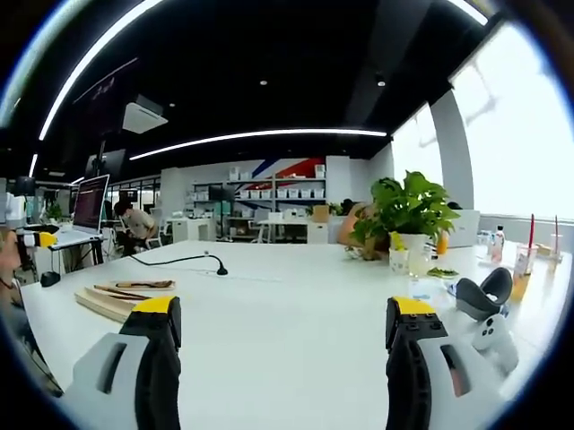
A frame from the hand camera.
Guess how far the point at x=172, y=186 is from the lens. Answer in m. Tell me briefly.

The point at x=172, y=186 sits about 5.015 meters away.

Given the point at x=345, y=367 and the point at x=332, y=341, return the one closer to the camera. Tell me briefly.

Should be the point at x=345, y=367.

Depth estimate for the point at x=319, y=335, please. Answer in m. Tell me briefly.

Estimated at 0.268 meters.

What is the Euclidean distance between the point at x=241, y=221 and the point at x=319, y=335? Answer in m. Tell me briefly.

~5.019 meters

